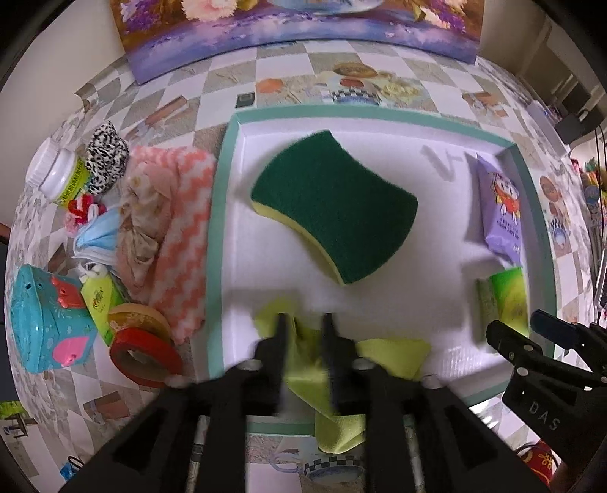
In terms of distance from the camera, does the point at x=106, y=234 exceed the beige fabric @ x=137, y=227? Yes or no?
Yes
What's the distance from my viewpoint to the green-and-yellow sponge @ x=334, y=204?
13.5 centimeters
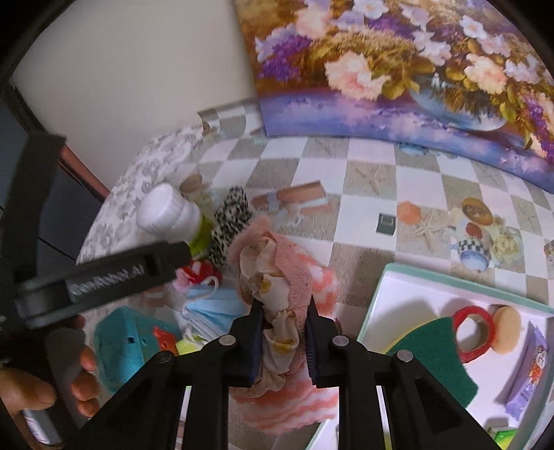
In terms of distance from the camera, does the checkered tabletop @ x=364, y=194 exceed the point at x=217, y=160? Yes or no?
No
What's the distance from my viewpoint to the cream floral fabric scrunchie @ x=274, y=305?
10.3 centimeters
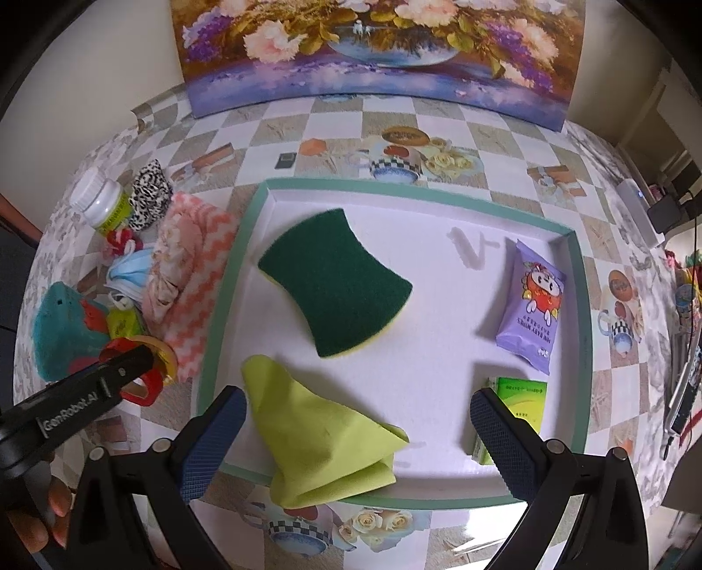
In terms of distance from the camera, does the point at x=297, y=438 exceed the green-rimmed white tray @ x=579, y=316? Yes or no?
No
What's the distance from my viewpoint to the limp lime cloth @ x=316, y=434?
13.9 centimeters
